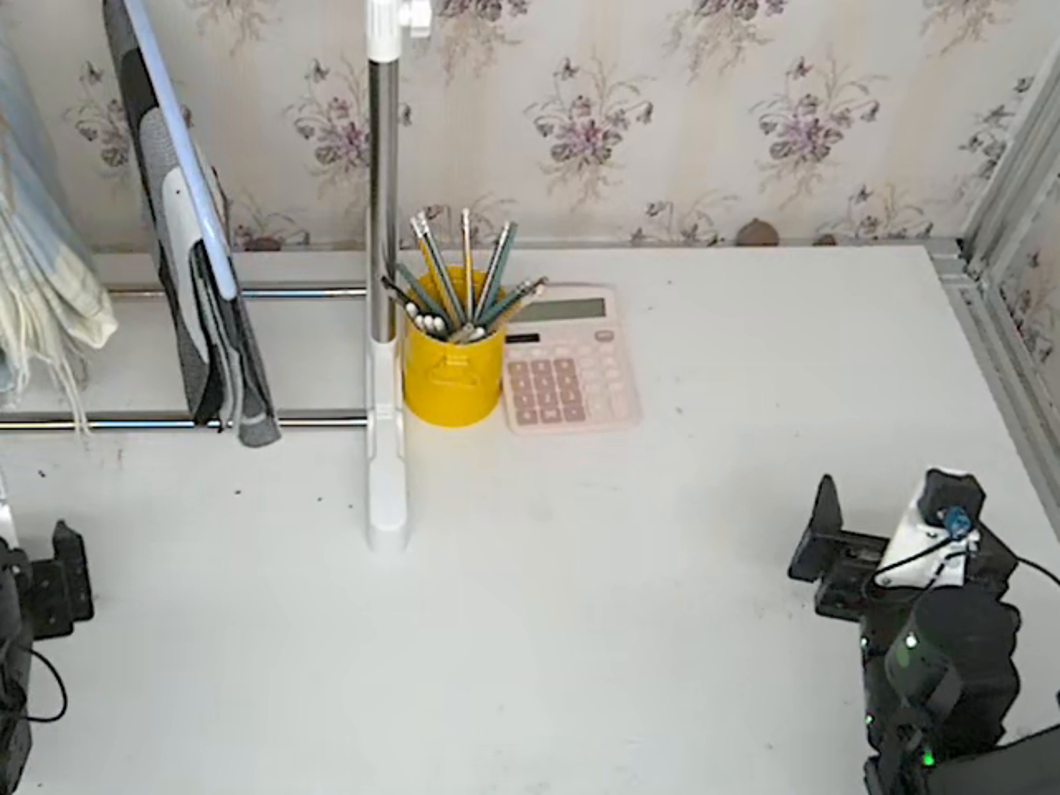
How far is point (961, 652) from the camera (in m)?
0.69
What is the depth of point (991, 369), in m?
1.16
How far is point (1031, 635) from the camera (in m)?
0.97
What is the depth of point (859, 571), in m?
0.81
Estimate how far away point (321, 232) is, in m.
1.27
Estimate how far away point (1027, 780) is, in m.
0.61
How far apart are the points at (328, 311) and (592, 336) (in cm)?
25.2
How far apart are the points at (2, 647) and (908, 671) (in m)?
0.55
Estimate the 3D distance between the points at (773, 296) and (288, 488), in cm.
53.0
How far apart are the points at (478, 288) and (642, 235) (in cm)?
29.6
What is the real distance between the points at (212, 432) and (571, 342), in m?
0.37
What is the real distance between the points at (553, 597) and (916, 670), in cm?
29.8
